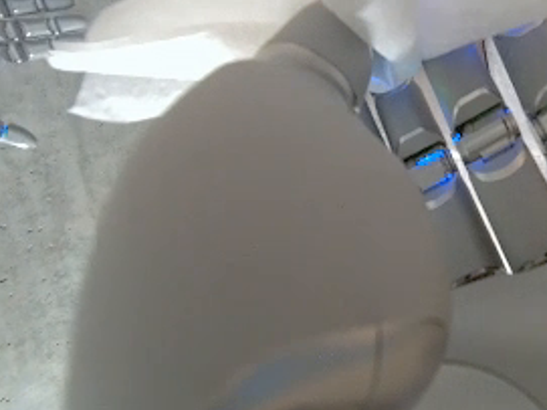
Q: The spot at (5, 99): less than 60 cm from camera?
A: nope
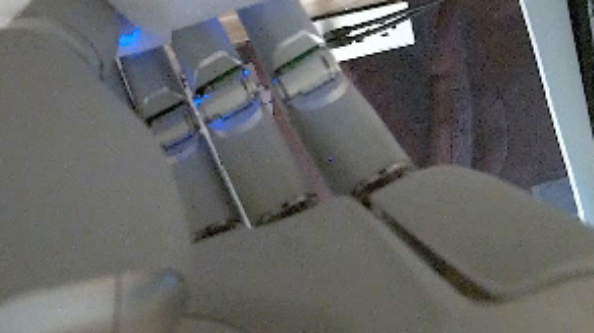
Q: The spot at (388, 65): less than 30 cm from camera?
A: nope
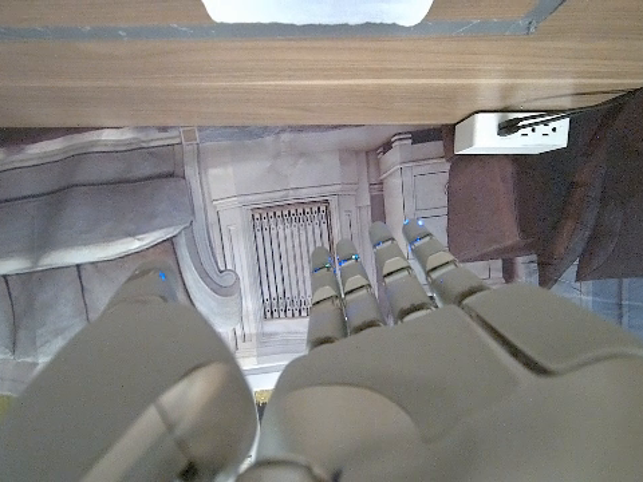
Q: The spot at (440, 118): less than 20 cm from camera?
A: nope
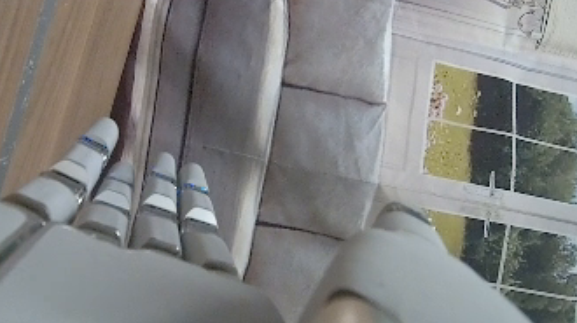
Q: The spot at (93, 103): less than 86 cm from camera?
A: yep
